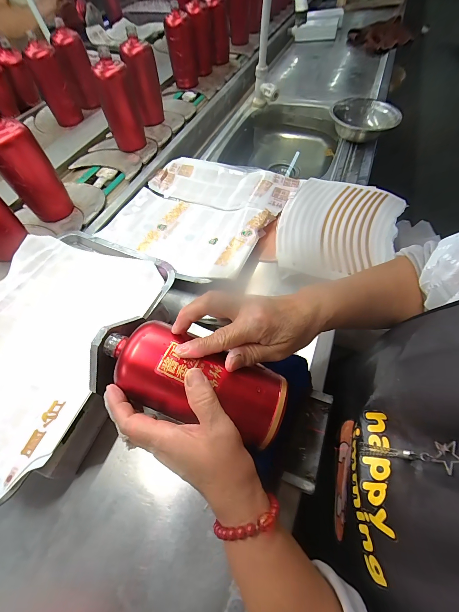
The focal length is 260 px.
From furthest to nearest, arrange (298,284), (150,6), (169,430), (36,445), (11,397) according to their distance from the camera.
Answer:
1. (150,6)
2. (298,284)
3. (11,397)
4. (36,445)
5. (169,430)

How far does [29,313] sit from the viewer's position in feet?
1.329

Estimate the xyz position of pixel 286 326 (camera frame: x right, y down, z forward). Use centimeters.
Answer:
(5.3, 1.9, 24.7)

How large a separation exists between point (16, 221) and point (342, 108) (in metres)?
0.787

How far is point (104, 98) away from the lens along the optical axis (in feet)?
1.991

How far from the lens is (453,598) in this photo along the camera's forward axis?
0.152m

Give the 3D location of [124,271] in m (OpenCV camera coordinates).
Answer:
(-0.171, -0.057, 0.429)

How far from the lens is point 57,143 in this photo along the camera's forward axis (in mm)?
750

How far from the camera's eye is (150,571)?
10.66 inches

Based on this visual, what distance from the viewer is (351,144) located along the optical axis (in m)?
0.656

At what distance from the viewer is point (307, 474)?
28.7 centimetres

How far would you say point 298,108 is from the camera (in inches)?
33.28

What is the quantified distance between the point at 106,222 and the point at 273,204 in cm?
34.3

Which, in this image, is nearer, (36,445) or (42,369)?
(36,445)

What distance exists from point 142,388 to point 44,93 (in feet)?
3.137

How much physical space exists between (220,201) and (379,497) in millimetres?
548

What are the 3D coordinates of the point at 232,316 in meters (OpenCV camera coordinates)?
(0.002, 0.010, 0.255)

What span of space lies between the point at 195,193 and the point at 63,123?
56.7 cm

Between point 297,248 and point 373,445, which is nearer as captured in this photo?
point 373,445

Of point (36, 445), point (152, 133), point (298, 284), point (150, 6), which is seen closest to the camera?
point (36, 445)

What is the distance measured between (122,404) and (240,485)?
0.120 meters

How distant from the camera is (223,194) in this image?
0.592m
